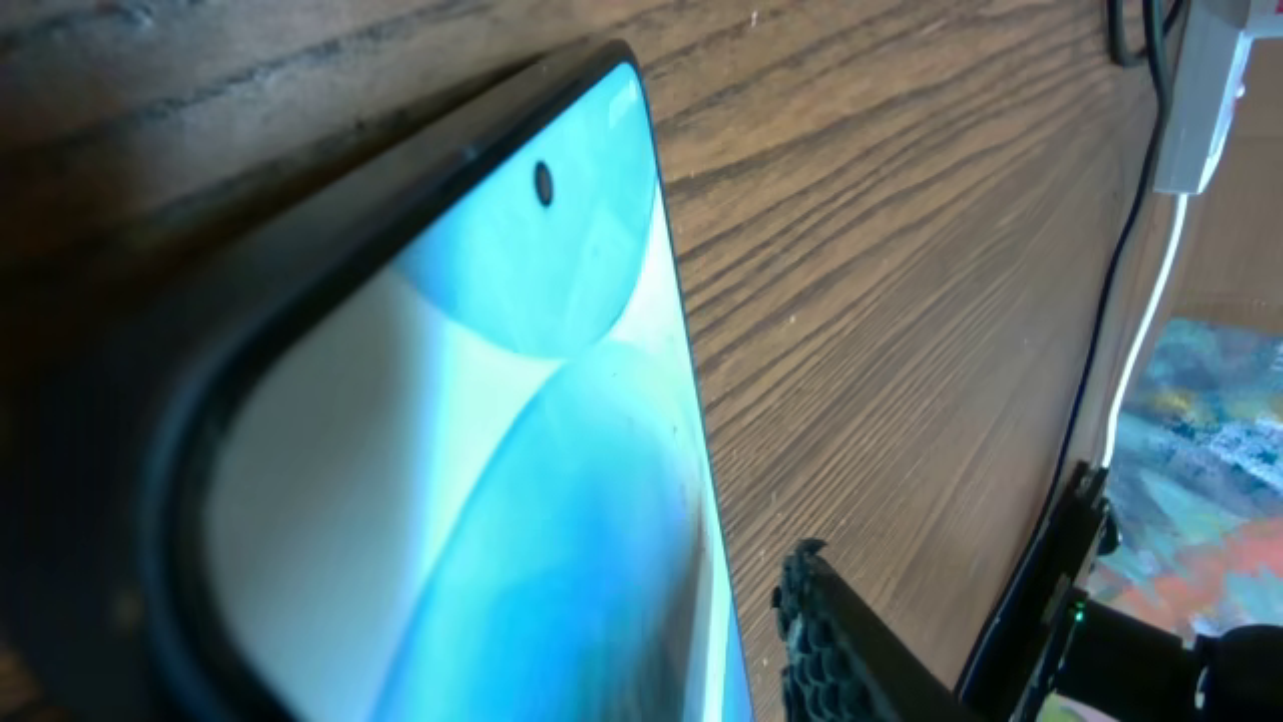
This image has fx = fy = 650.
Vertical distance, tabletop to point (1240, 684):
0.11 m
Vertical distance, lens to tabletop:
0.07 m
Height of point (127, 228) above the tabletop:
0.00 m
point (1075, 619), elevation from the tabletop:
0.04 m
